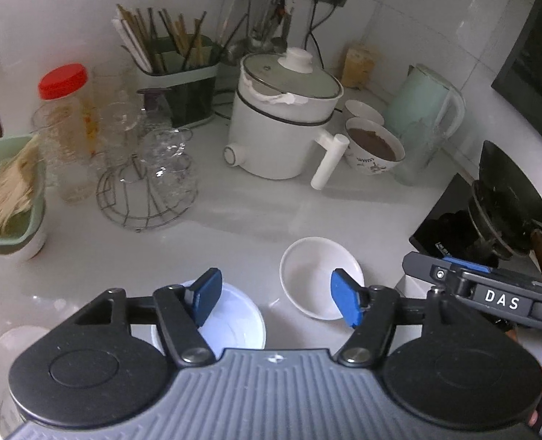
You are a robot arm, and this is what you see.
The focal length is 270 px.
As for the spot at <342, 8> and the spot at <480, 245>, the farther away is the spot at <342, 8>.
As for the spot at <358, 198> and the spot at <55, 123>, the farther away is the spot at <358, 198>.
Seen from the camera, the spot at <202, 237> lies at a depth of 39 centimetres.
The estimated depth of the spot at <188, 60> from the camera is 39 centimetres.
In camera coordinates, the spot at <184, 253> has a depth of 37 centimetres.
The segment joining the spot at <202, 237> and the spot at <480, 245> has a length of 60 centimetres.
